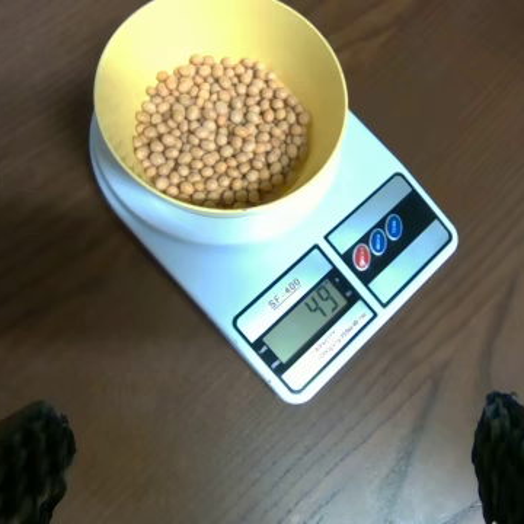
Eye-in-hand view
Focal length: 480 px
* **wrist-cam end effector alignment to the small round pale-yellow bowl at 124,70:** 7.5 cm to the left / 5.5 cm up
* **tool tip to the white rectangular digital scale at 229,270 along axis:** 16.4 cm
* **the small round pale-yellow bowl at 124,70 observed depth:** 23.3 cm
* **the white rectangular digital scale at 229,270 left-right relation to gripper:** left
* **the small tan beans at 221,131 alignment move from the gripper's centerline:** 2.9 cm to the left / 2.4 cm up
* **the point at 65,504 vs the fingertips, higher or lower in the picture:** lower
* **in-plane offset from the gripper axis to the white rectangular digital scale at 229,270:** 2.6 cm to the left / 4.7 cm down
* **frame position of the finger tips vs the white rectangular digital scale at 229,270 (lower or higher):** lower
